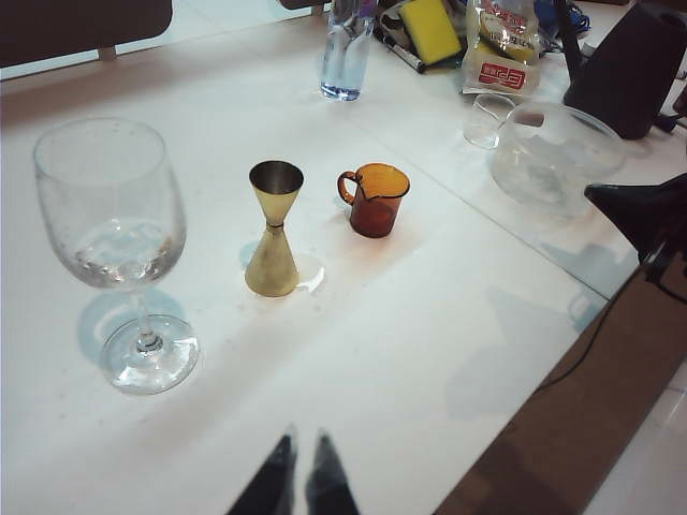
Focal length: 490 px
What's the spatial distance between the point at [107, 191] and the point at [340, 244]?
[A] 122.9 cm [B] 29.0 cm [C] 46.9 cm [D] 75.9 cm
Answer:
B
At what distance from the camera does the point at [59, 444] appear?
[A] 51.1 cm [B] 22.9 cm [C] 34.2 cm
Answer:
C
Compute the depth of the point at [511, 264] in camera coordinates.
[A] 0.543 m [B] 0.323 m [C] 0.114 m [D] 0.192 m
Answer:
A
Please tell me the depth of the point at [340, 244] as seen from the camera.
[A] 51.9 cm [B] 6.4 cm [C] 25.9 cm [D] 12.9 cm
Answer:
A
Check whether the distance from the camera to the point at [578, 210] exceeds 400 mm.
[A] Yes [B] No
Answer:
A
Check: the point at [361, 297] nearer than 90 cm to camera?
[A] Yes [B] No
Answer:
A
